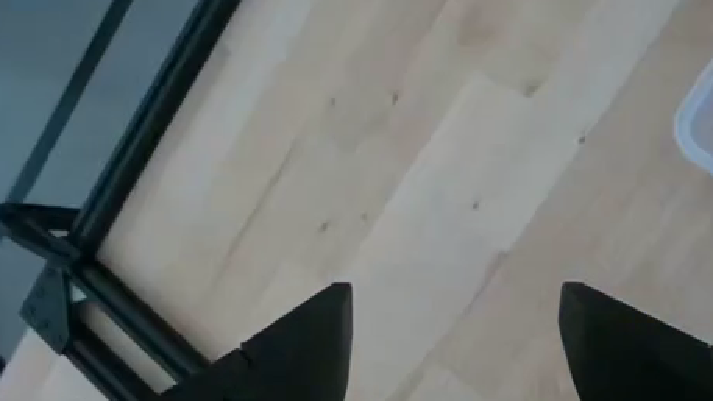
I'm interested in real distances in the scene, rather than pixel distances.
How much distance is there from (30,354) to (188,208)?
21.9 cm

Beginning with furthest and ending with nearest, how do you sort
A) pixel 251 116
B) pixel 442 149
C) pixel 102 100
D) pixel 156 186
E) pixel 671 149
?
1. pixel 102 100
2. pixel 156 186
3. pixel 251 116
4. pixel 442 149
5. pixel 671 149

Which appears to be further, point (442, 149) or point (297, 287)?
point (297, 287)

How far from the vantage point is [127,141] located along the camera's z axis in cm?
44.8

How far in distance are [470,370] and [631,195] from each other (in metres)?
0.16

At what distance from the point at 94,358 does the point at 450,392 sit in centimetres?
30.1

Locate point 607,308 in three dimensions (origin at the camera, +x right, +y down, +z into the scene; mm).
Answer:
(45, 19, 85)

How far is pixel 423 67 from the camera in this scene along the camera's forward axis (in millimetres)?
375

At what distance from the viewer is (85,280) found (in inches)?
17.88

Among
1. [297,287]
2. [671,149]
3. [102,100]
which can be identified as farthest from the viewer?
[102,100]

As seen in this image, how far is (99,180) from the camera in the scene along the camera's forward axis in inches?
17.91

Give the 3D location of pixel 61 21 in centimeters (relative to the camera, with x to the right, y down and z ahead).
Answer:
(-96.4, -59.0, 180.2)

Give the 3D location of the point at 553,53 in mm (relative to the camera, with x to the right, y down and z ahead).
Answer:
(136, -102, 340)

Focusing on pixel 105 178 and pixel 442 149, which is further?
pixel 105 178

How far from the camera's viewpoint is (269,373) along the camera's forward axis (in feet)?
0.22

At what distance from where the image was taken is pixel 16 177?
5.955ft

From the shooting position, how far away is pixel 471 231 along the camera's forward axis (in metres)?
0.35

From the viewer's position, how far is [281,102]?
0.42m

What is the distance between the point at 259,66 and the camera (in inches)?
16.89

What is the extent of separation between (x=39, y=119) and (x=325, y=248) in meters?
1.76

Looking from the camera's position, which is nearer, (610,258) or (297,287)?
(610,258)

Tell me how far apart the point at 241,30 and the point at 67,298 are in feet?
0.89

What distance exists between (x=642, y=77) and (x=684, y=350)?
0.999 ft
